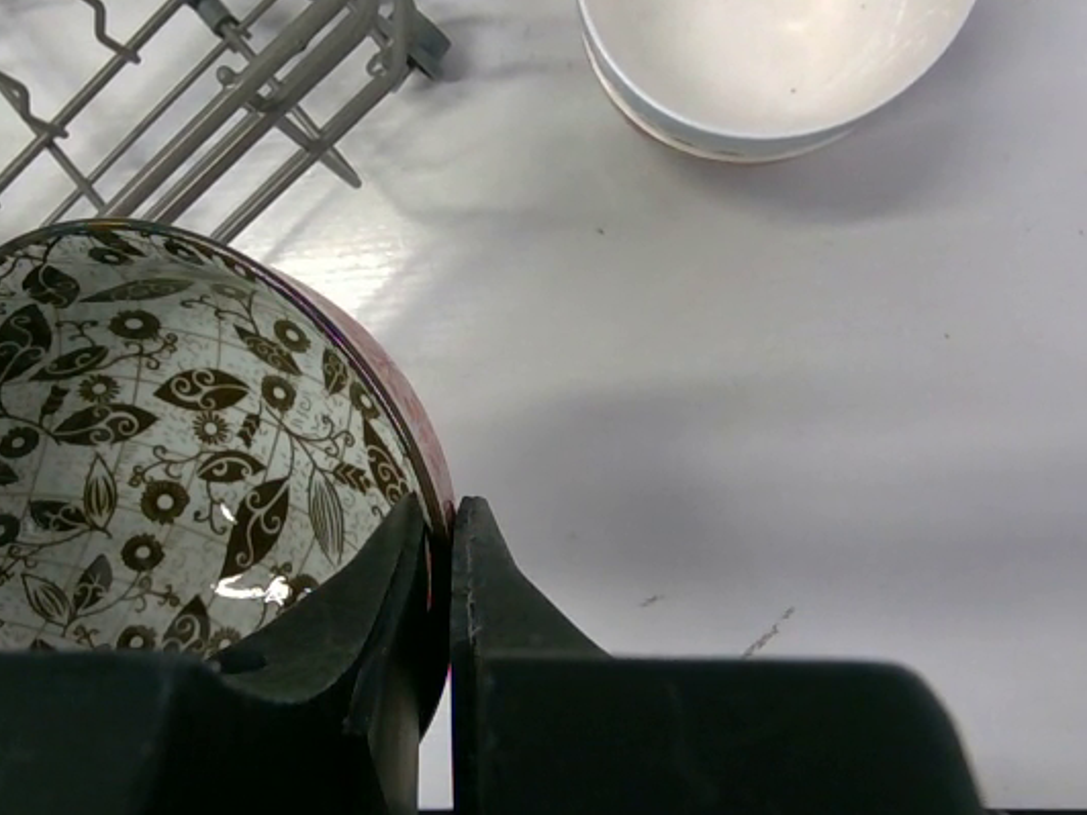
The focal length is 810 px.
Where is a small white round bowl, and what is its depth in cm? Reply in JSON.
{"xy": [744, 41], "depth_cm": 30.6}
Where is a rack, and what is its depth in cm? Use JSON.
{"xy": [336, 31], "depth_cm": 20.3}
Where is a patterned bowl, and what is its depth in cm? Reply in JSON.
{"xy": [154, 438], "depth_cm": 18.6}
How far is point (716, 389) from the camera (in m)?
0.330
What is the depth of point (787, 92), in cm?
28.1
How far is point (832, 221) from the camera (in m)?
0.321
